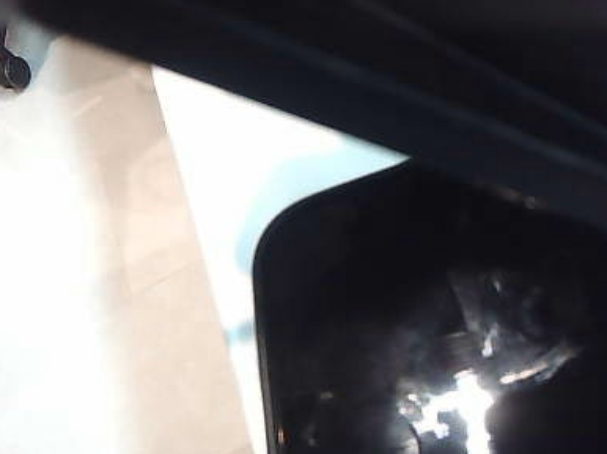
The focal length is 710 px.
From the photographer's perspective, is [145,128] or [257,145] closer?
[257,145]

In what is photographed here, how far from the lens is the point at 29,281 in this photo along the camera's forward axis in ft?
3.873

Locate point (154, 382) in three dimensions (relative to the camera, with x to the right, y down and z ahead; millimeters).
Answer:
(-212, 222, 1003)

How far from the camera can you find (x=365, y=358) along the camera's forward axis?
0.111 metres

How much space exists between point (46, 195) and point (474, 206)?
4.082 feet

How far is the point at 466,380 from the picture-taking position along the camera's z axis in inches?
4.24

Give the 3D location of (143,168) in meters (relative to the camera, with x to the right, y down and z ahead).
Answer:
(-0.270, -0.098, 1.207)

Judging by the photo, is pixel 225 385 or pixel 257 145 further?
pixel 225 385

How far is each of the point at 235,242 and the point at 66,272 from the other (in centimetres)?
108.7

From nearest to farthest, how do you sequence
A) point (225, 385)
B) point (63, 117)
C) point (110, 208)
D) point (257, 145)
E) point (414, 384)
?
1. point (414, 384)
2. point (257, 145)
3. point (225, 385)
4. point (110, 208)
5. point (63, 117)

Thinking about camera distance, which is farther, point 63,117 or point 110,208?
point 63,117

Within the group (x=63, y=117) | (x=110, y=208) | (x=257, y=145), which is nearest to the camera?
(x=257, y=145)

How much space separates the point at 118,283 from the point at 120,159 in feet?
0.799

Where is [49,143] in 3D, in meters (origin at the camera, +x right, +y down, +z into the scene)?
(-0.471, -0.154, 1.325)

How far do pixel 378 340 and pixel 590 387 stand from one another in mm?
31

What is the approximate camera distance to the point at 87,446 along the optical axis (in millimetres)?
995

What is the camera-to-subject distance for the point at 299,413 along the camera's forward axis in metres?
0.110

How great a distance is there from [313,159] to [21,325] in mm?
1113

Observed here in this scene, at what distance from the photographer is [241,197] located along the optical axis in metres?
0.147

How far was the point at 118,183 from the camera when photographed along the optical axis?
3.978 ft

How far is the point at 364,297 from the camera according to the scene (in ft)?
0.379

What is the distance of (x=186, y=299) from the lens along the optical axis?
1.051 metres
